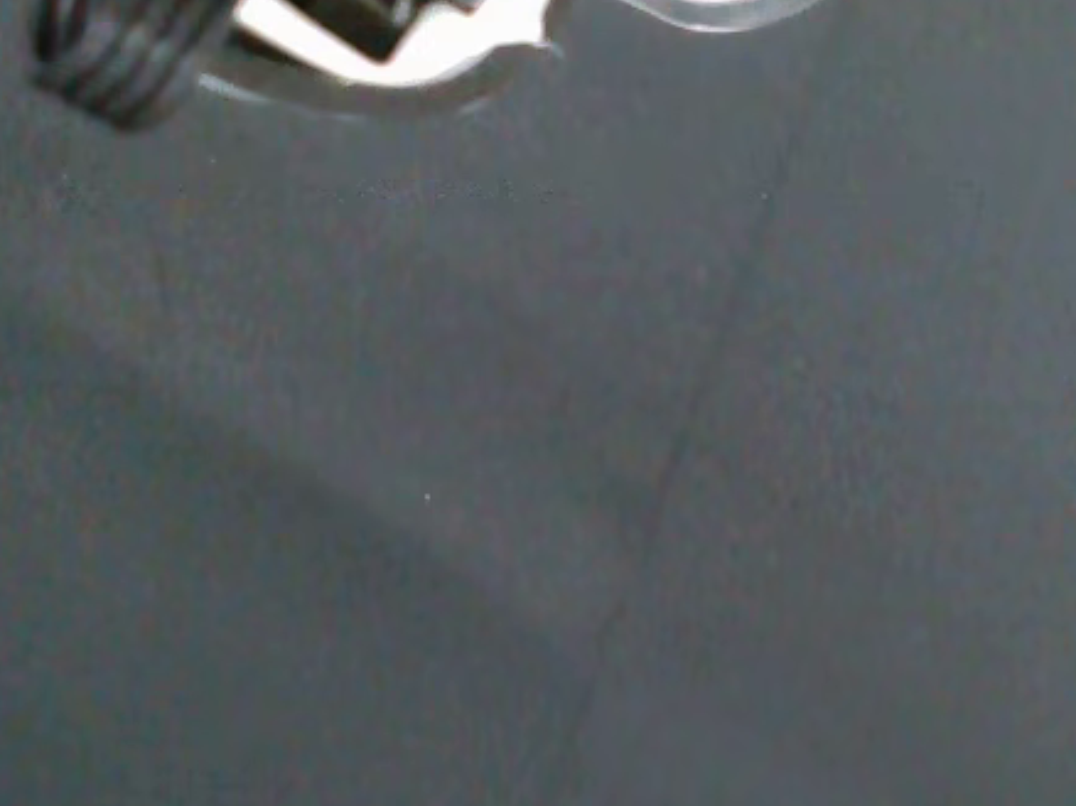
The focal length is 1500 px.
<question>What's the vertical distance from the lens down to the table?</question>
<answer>It's 28.7 cm up.</answer>
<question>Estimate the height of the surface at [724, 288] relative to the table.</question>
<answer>It's 0.0 cm up.</answer>
